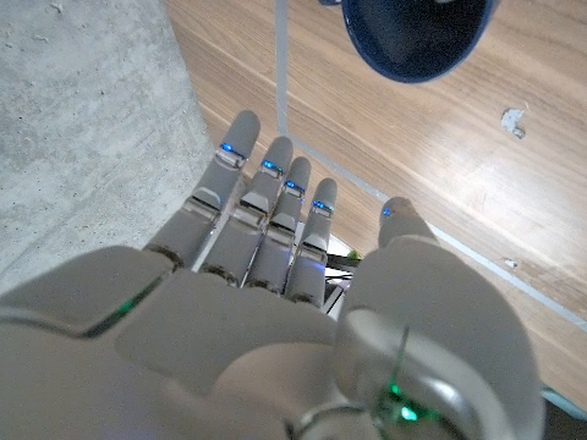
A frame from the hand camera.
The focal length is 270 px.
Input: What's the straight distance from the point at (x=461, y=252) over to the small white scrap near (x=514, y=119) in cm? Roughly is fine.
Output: 25 cm.
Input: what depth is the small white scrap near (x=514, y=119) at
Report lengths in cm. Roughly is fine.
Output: 24 cm.
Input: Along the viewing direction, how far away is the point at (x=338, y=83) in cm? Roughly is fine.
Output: 34 cm.
